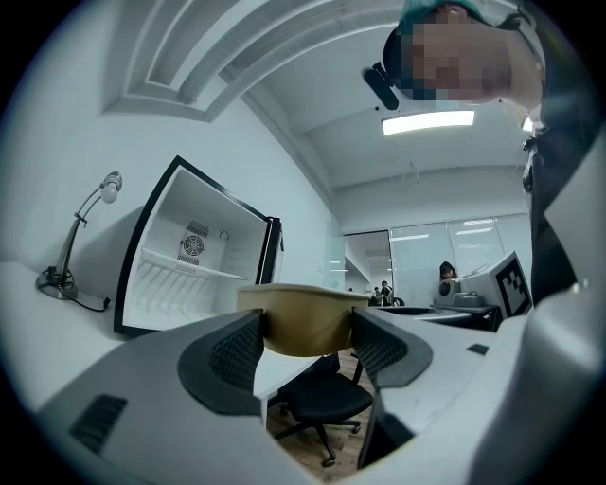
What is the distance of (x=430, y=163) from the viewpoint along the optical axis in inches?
81.37

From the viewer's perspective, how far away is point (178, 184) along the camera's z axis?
13.40 inches

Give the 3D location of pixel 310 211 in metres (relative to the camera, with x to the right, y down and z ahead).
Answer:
(0.062, -0.379, 1.841)

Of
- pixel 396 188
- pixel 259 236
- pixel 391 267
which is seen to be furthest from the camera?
pixel 396 188

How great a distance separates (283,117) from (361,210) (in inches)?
87.22

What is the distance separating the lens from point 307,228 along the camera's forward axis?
1.736 metres

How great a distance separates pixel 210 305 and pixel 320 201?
2.024 m

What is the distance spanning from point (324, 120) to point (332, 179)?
140.8cm

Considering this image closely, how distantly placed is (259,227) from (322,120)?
80.97 inches

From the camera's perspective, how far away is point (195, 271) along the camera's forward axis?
49.0 centimetres

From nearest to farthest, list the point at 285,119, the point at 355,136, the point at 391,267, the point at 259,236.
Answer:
the point at 259,236 < the point at 285,119 < the point at 355,136 < the point at 391,267

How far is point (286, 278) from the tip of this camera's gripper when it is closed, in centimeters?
120.5

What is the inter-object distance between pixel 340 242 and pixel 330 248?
45.7cm

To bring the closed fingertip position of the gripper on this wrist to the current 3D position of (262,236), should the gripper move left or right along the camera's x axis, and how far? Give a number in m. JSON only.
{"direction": "left", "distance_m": 0.181}

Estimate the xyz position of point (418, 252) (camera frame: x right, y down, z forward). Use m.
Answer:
(1.968, 0.206, 2.120)

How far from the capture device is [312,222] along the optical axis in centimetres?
188.6

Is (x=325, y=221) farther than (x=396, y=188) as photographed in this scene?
No

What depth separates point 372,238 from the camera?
2.880 meters

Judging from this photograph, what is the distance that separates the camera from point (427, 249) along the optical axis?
2043 millimetres

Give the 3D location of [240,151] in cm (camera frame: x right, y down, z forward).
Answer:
(-48.8, -68.1, 92.9)

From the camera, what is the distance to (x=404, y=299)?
78.98 inches

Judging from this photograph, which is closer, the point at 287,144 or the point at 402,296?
the point at 287,144

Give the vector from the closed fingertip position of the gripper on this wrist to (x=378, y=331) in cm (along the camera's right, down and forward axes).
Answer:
(2.9, -0.8, -4.9)

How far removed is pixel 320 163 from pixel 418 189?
2053mm

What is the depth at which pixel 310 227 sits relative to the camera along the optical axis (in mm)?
1795

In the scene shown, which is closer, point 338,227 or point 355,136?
point 355,136

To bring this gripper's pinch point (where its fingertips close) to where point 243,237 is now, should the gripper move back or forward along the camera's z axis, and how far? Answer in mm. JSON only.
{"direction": "forward", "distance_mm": 503}
